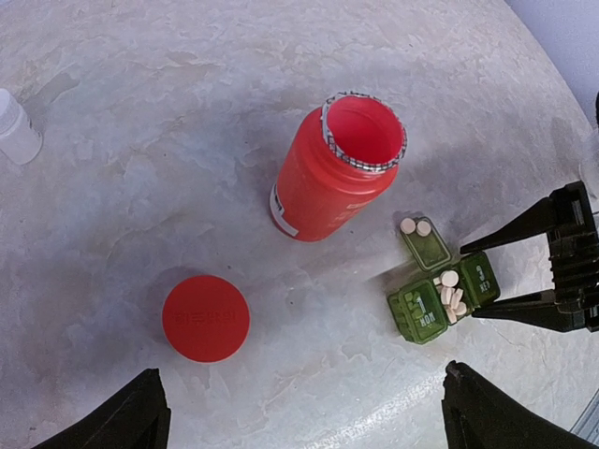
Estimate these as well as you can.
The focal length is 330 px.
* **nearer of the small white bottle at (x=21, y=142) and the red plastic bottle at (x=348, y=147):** red plastic bottle
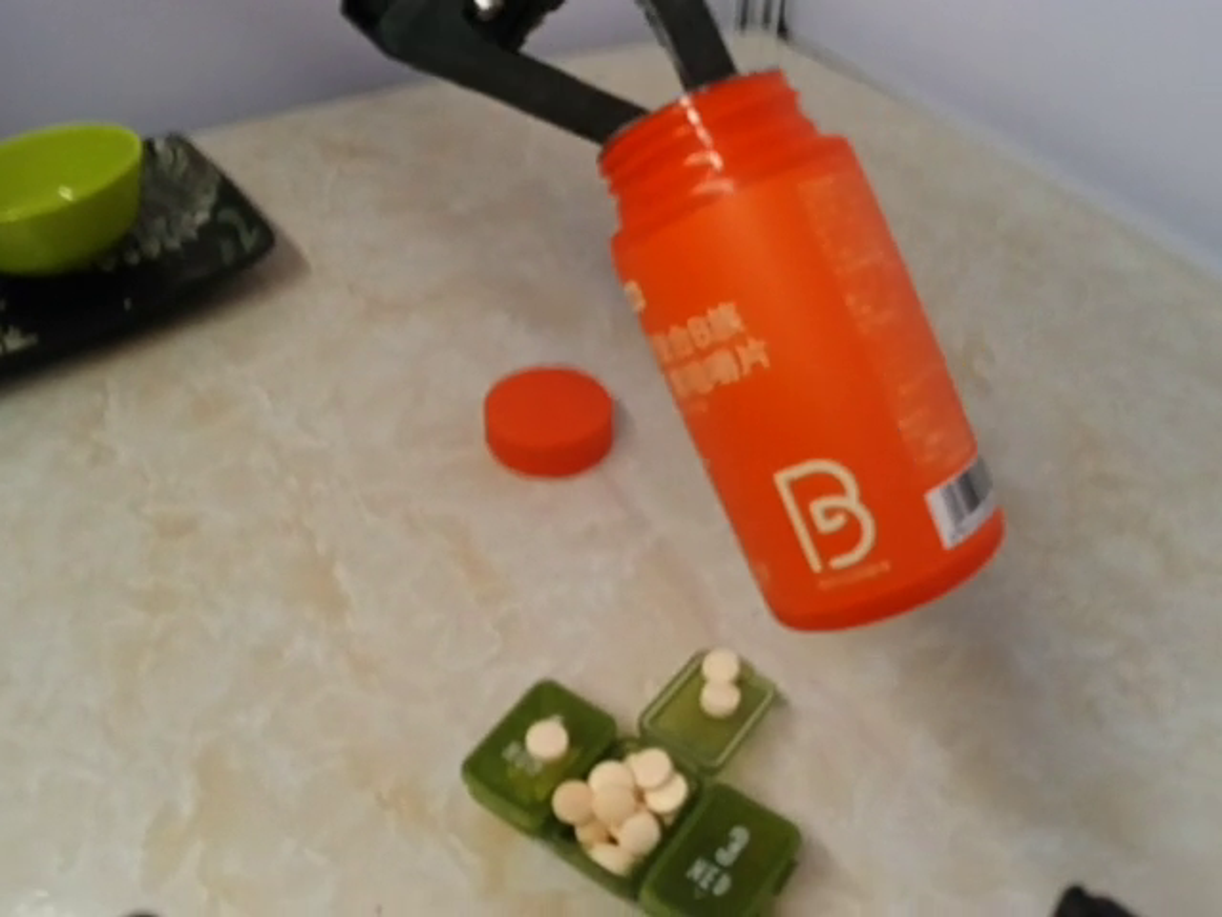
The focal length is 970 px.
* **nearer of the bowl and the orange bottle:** orange bottle
